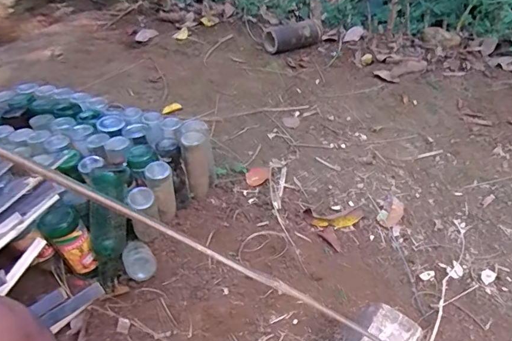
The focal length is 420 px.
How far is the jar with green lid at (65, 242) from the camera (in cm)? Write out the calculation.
Opposite edges: (47, 210), (96, 268)
Physical size ~ 16.1 cm
Size in pixels = sqrt((96 - 47)**2 + (268 - 210)**2) = 76 px
Depth = focal length * physical size / size in pixels = 420 * 16.1 / 76 = 89.0 cm
